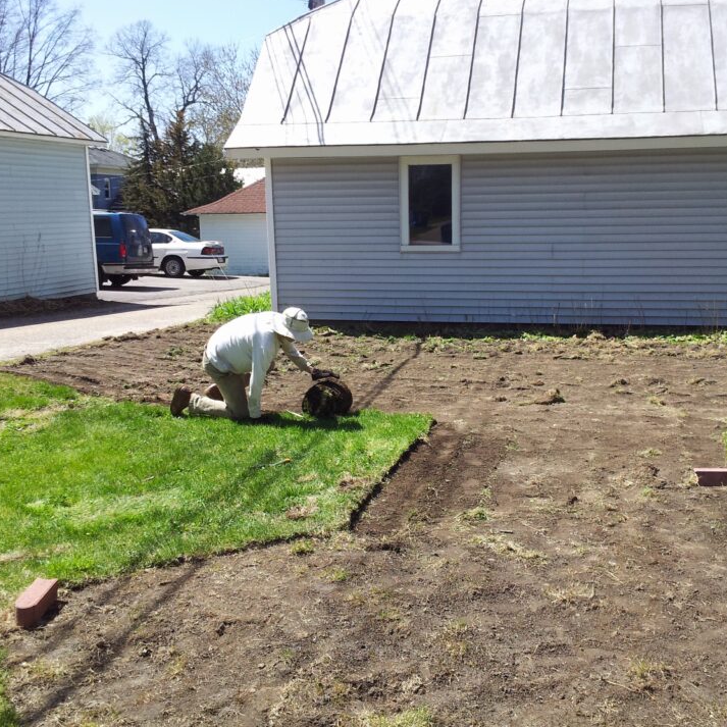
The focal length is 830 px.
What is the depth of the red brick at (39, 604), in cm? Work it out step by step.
Endpoints: (56, 579), (17, 626)
Physical size ≈ 31.0 cm
Apparent size = √((56 - 17)² + (626 - 579)²) = 61 px
Depth = focal length · physical size / apparent size = 830 · 31.0 / 61 = 421.8 cm
